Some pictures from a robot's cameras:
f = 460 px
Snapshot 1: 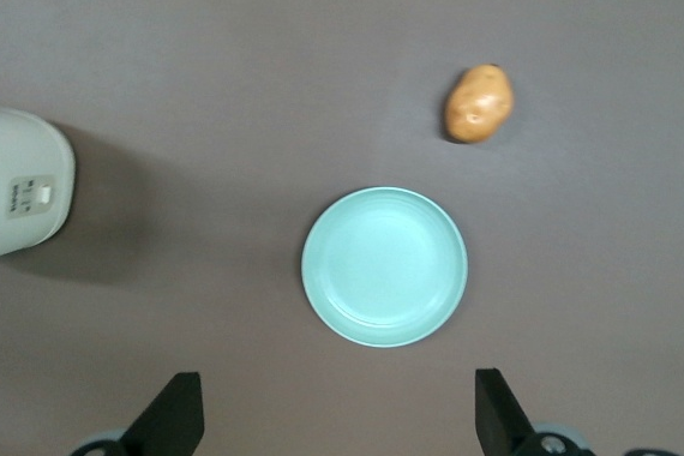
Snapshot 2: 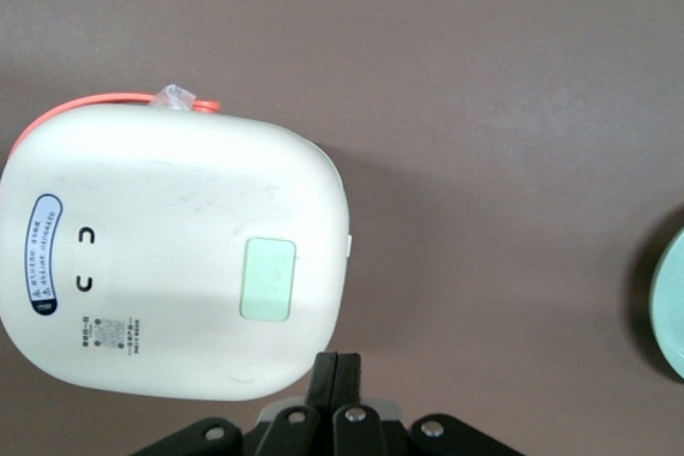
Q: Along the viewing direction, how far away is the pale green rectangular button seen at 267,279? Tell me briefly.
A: About 9.5 in from the camera.
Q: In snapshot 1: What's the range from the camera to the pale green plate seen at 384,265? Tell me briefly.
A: The camera is 22.6 in from the pale green plate seen at 384,265.
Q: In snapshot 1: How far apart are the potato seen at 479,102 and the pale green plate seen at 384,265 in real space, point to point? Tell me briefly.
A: Straight line: 8.8 in.
